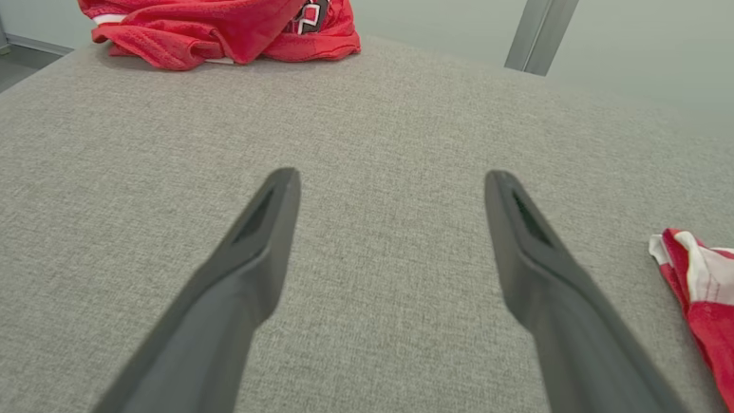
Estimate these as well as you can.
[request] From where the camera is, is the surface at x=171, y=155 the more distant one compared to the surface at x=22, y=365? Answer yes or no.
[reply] Yes
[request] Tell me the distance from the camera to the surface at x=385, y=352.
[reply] 201mm
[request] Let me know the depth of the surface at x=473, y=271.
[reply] 235mm
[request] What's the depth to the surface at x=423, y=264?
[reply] 233mm
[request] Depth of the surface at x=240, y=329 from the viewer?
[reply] 79mm
